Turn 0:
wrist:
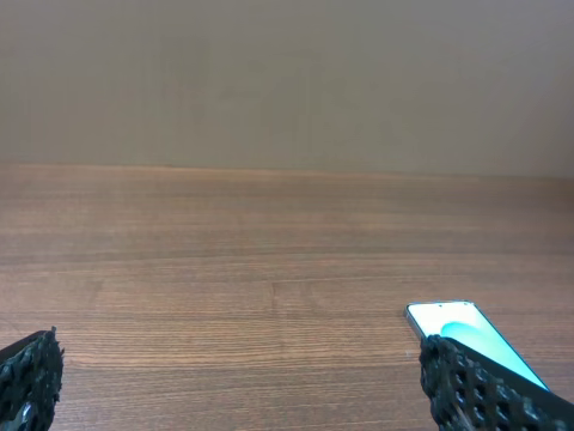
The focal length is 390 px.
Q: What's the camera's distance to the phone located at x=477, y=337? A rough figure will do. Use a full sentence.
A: The phone located at x=477, y=337 appears at a camera distance of 0.35 m.
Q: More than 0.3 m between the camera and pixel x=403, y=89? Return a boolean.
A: True
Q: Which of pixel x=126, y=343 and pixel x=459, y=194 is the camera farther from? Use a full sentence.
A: Of pixel x=126, y=343 and pixel x=459, y=194, the camera is farther from pixel x=459, y=194.
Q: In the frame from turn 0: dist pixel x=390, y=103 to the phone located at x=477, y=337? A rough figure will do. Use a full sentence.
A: The segment joining pixel x=390, y=103 and the phone located at x=477, y=337 has a length of 0.39 m.
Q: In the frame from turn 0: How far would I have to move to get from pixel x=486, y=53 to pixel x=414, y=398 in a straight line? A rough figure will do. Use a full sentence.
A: Pixel x=486, y=53 and pixel x=414, y=398 are 0.53 m apart.
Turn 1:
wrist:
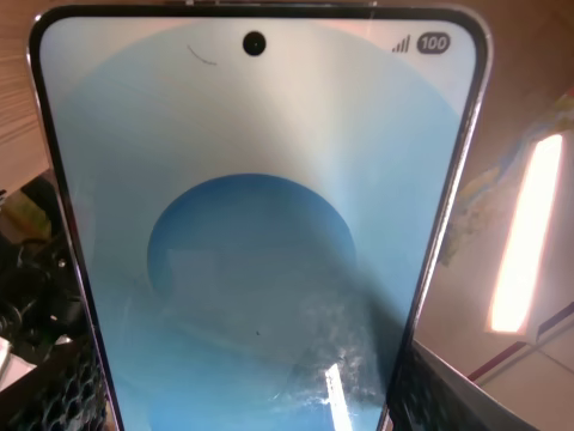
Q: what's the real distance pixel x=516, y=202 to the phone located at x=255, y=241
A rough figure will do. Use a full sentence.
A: The straight-line distance between pixel x=516, y=202 and the phone located at x=255, y=241 is 2.92 m.
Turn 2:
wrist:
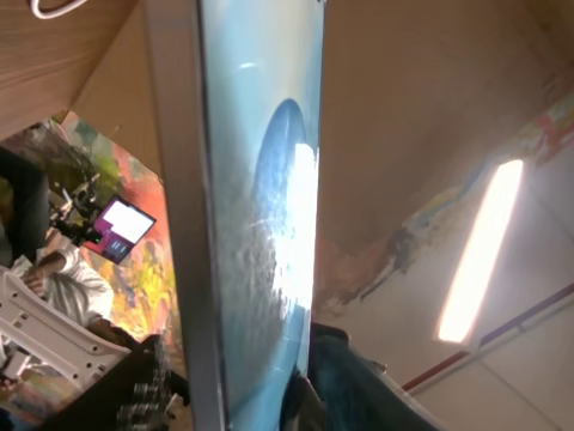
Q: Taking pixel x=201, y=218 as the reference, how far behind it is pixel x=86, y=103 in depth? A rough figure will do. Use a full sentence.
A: The offset in depth of pixel x=86, y=103 relative to pixel x=201, y=218 is 0.79 m.
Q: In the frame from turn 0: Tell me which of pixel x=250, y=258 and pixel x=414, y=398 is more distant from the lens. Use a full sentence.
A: As for pixel x=250, y=258 and pixel x=414, y=398, the farther away is pixel x=250, y=258.
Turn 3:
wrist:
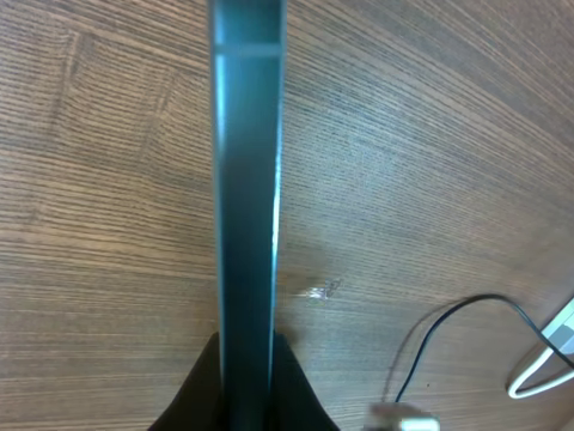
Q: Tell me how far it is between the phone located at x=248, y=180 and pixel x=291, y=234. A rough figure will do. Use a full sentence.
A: As the crow flies, the phone located at x=248, y=180 to pixel x=291, y=234 is 0.18 m.
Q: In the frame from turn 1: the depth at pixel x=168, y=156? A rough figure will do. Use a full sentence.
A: The depth of pixel x=168, y=156 is 0.06 m.
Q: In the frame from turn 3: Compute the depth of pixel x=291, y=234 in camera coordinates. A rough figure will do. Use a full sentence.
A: In camera coordinates, pixel x=291, y=234 has a depth of 0.23 m.
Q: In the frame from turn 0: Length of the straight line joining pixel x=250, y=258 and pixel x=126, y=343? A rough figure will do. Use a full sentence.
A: The real-world distance between pixel x=250, y=258 and pixel x=126, y=343 is approximately 0.16 m.
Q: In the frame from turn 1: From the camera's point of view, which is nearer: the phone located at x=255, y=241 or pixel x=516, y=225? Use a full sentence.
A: Comparing how far the phone located at x=255, y=241 and pixel x=516, y=225 are from the camera, the nearer is the phone located at x=255, y=241.
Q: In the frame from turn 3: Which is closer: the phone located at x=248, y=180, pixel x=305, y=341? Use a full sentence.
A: Looking at the phone located at x=248, y=180 and pixel x=305, y=341, the camera sits closer to the phone located at x=248, y=180.
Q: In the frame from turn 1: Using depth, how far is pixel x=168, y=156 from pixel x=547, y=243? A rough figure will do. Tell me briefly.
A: Straight-line distance, pixel x=168, y=156 to pixel x=547, y=243: 3.03 m.
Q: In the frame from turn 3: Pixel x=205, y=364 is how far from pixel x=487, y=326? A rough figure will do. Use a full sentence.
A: The segment joining pixel x=487, y=326 and pixel x=205, y=364 has a length of 0.41 m.
